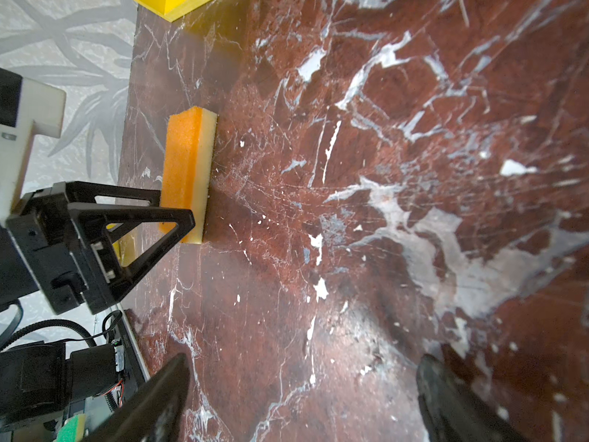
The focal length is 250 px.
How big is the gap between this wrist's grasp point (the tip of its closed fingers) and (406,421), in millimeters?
52

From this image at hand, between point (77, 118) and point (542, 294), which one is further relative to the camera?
point (77, 118)

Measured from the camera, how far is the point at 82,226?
6.08 inches

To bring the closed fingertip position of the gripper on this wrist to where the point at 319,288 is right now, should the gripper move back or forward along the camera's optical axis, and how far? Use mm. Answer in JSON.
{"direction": "forward", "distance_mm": 43}

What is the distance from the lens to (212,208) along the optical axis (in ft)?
0.758

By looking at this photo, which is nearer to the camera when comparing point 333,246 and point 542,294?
point 542,294

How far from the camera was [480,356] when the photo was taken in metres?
0.084

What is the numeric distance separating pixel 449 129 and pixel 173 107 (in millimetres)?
329

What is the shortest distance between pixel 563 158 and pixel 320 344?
121 mm

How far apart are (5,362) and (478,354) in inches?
18.34

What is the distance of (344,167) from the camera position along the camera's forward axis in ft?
0.427

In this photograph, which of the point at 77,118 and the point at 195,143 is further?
the point at 77,118

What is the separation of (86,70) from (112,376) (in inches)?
21.92

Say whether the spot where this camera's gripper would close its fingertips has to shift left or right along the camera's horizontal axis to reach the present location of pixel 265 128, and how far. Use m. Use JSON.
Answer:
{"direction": "left", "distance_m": 0.022}

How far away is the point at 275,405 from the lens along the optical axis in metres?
0.155

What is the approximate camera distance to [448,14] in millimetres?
99

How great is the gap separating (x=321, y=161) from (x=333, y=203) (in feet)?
0.081

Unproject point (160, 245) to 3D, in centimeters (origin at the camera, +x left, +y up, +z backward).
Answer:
(10.4, -1.8, -19.7)

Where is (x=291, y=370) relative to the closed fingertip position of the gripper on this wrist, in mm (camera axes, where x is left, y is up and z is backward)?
(3, -32, -54)

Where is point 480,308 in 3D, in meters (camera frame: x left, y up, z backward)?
(-0.065, -0.029, -0.085)

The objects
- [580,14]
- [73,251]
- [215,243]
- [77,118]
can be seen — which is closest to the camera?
[580,14]

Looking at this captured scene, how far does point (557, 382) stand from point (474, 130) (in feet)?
0.258

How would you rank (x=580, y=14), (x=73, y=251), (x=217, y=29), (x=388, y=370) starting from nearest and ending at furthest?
(x=580, y=14)
(x=388, y=370)
(x=73, y=251)
(x=217, y=29)

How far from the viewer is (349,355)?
12.1 cm

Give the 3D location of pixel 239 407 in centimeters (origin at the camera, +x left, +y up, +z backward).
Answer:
(4.0, -12.7, -18.2)

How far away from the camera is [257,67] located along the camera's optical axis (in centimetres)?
19.2

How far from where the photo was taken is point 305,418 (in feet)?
0.451
